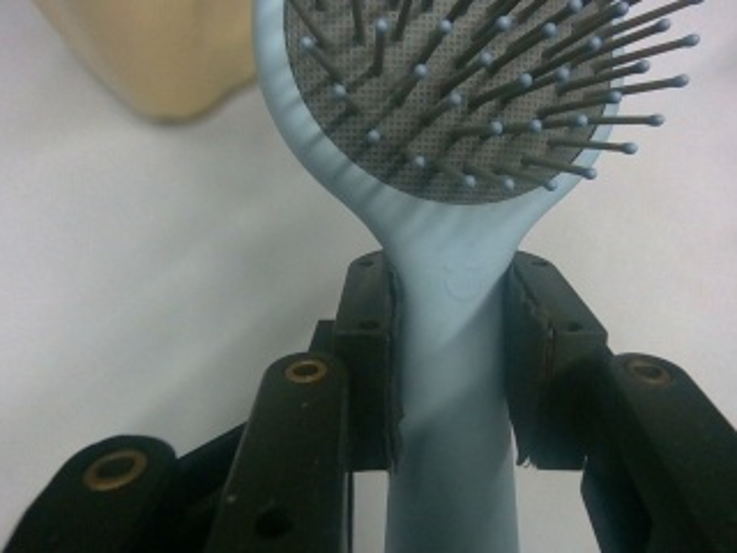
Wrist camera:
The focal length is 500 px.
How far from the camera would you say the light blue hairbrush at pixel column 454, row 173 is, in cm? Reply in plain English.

Maybe 8.0 cm.

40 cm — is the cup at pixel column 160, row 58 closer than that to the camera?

Yes

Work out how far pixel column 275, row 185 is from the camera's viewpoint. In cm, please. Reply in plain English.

Somewhere near 20.7 cm.

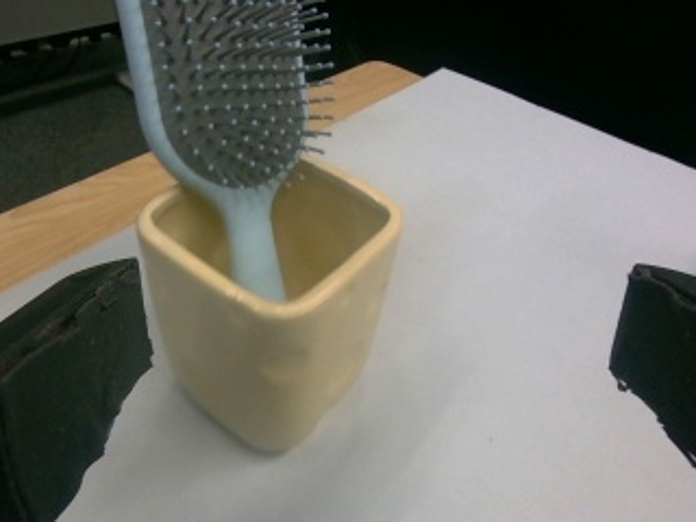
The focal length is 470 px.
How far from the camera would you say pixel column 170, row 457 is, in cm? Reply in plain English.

Maybe 21.8 cm.

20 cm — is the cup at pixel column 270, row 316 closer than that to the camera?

Yes

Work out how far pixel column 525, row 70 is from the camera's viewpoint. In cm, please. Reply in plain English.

Somewhere near 77.0 cm.

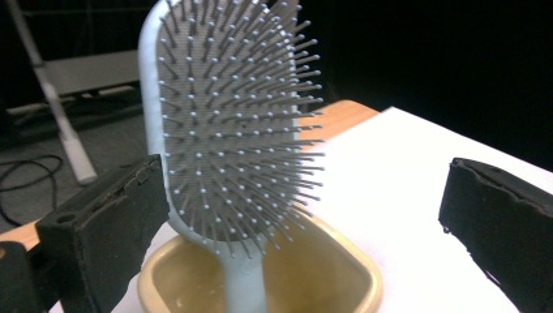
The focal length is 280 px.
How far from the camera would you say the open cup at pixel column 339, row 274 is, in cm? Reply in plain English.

Maybe 14.1 cm.

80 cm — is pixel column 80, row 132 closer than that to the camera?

No

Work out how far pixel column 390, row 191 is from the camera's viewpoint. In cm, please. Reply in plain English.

Somewhere near 33.5 cm.

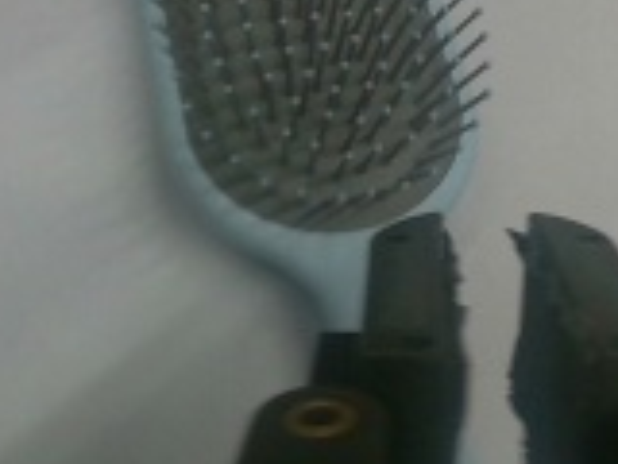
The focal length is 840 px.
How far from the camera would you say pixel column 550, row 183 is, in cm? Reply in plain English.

Maybe 20.5 cm.

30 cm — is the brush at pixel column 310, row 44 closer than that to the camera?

Yes

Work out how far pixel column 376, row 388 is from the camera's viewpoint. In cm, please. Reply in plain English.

Somewhere near 7.9 cm.

